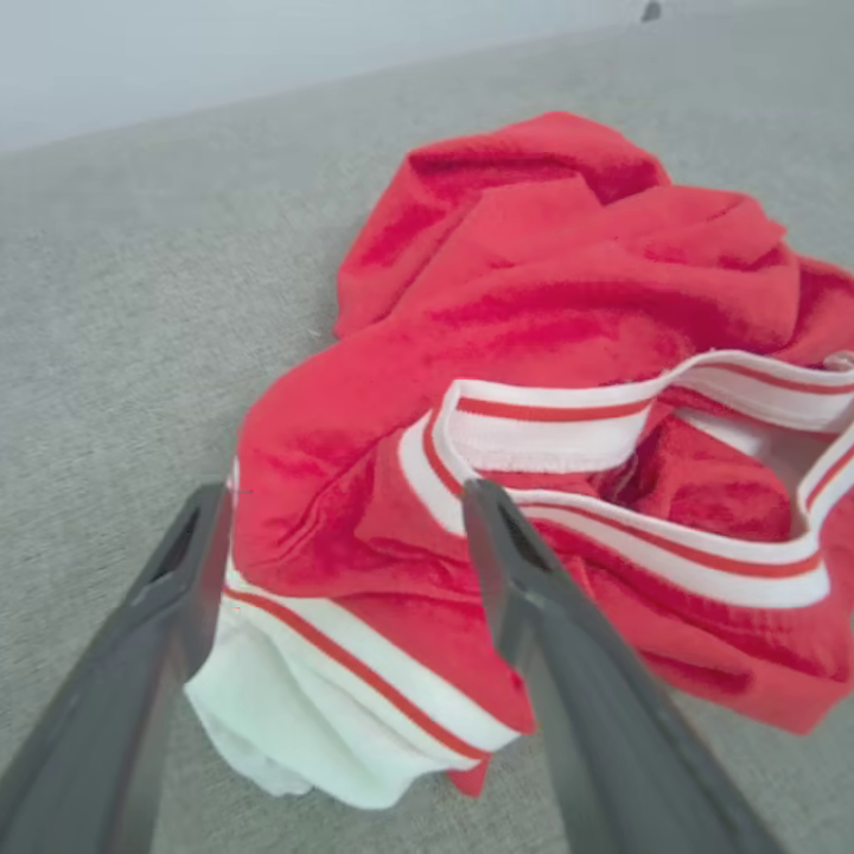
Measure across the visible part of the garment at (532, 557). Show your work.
Real span ≈ 20.5 cm
Edge pixels: (349, 801), (783, 227)
Span in the image = √((783 - 349)² + (801 - 227)²) = 720 px
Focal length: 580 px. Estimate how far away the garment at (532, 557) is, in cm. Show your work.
Depth = focal length × real span / span in the image = 580 × 20.5 / 720 = 16.5 cm
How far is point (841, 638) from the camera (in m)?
0.134
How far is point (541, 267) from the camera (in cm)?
16.3
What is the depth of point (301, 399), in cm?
16.0
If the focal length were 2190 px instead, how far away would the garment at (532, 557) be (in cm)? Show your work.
Depth = focal length × real span / span in the image = 2190 × 20.5 / 720 = 62.4 cm
